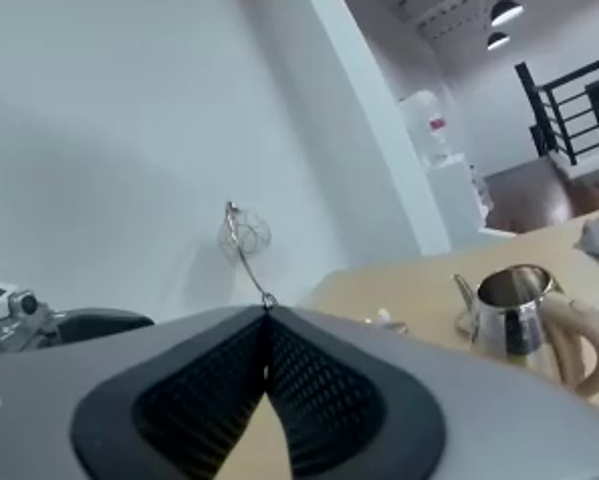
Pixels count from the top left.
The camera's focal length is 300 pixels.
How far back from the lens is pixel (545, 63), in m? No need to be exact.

3.97 m.

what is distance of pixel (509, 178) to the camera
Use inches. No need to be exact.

154 in.

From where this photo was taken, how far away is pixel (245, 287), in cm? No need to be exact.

88 cm.

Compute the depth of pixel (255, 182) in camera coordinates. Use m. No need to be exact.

0.98 m.

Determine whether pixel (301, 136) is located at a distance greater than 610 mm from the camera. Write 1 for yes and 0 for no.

1

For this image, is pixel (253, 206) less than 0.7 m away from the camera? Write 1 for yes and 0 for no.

0

